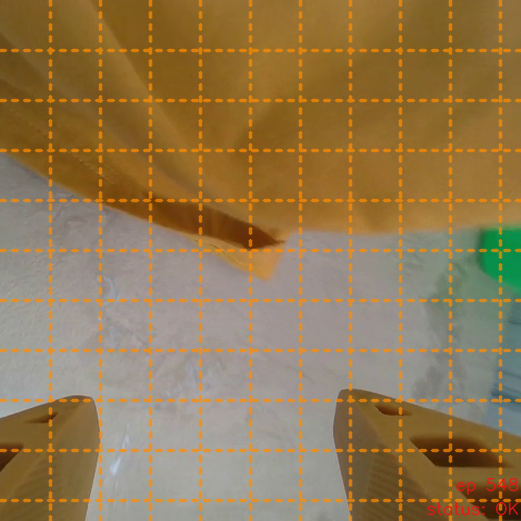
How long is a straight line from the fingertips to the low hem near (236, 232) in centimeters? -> 13.9 centimetres
